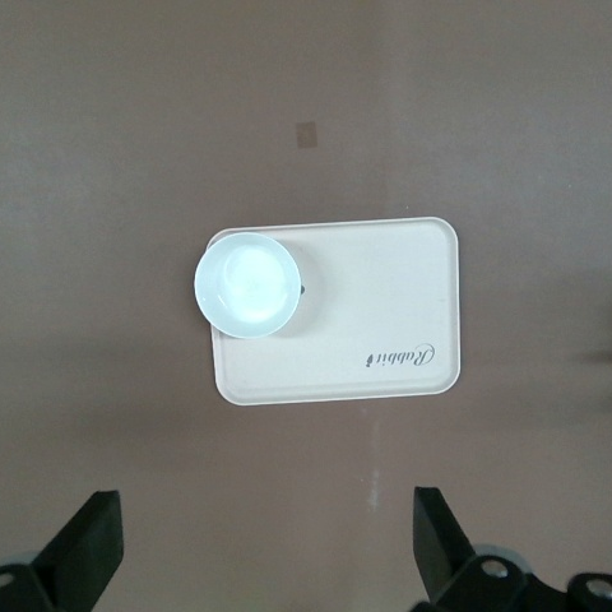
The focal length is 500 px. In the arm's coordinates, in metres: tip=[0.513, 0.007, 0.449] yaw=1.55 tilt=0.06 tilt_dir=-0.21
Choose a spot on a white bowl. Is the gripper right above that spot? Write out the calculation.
White bowl: pixel (247, 274)
Going straight down, the gripper lands at: (296, 308)
Error right in the picture ≈ -0.056 m
Error up in the picture ≈ 0.045 m
Picture right, in the arm's axes = (cos(yaw), sin(yaw)) = (cos(1.55), sin(1.55)) = (0.021, 1.000)
Picture up, in the arm's axes = (-sin(yaw), cos(yaw)) = (-1.000, 0.021)
Move = error right · picture right + error up · picture up = -0.056 · (0.021, 1.000) + 0.045 · (-1.000, 0.021) = (-0.046, -0.055) m
Target = tip + move = (0.513, 0.007) + (-0.046, -0.055) = (0.467, -0.048) m
Distance to move = √((-0.046)² + (-0.055)²) = 0.072 m
Lined up (within 0.02 m)? 0.072 ≥ 0.02, so no
